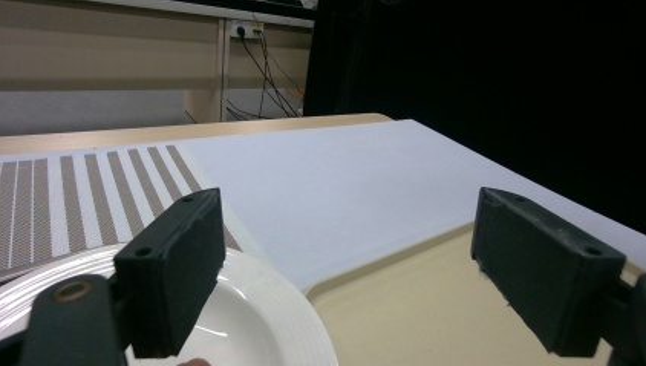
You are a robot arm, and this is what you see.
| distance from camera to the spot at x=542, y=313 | 7.4 cm |
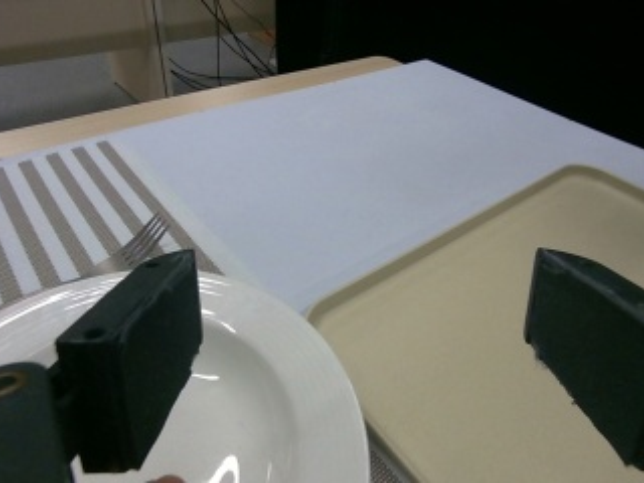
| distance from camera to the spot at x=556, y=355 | 8.9 cm |
